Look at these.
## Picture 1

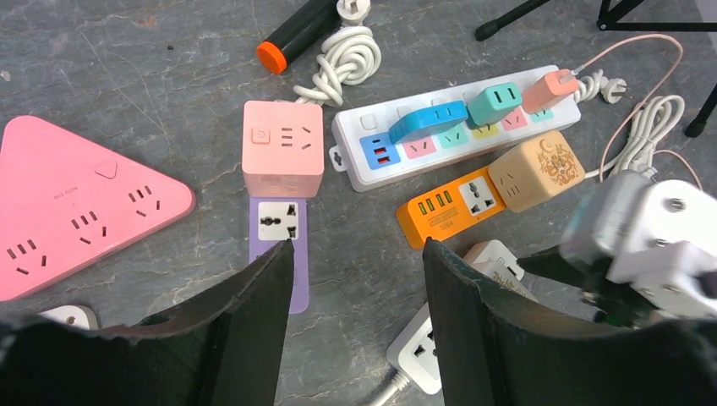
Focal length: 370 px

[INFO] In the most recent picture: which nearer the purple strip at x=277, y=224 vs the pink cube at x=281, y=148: the pink cube
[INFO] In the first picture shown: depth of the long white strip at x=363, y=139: 0.357 m
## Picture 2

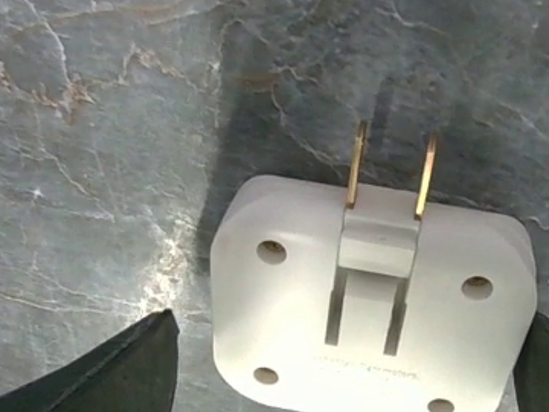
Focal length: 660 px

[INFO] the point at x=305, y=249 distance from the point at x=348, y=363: 0.030 m
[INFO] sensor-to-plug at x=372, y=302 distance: 0.130 m
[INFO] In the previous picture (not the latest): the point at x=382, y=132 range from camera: 0.365 m
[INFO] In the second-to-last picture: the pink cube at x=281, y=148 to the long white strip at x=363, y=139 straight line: 0.108 m
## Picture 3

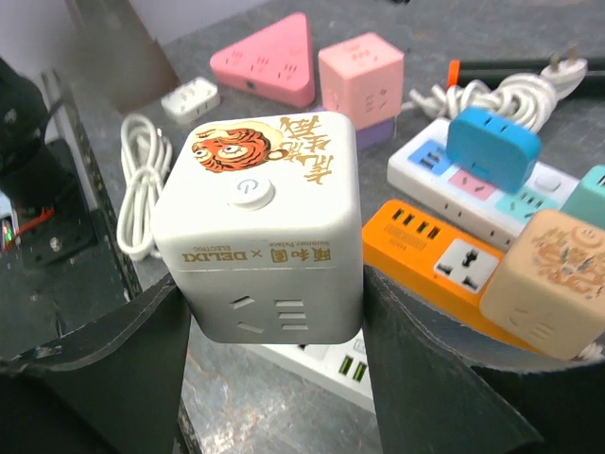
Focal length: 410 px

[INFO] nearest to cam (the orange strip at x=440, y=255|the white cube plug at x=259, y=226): the white cube plug
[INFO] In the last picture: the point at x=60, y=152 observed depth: 0.485 m
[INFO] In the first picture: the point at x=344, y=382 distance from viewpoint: 0.326 m
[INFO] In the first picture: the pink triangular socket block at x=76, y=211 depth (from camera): 0.272 m
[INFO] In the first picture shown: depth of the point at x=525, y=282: 0.400 m
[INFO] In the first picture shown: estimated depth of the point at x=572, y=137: 0.471 m
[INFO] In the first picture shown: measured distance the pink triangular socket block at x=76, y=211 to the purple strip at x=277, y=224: 0.149 m
